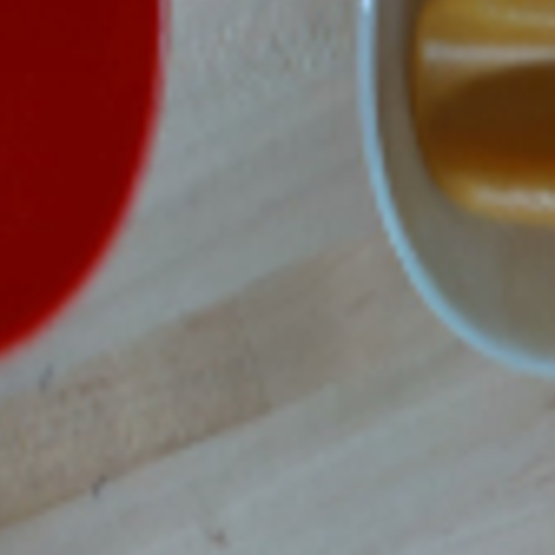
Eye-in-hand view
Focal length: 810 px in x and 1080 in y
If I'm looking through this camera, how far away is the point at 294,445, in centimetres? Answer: Close to 23.9 cm.
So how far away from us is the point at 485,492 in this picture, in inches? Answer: Roughly 10.2 in.
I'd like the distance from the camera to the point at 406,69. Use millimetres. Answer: Approximately 156 mm.
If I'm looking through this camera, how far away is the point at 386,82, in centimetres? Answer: The depth is 14.5 cm.
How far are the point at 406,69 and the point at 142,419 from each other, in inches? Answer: Roughly 4.4 in.
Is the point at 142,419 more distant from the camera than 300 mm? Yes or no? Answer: No.
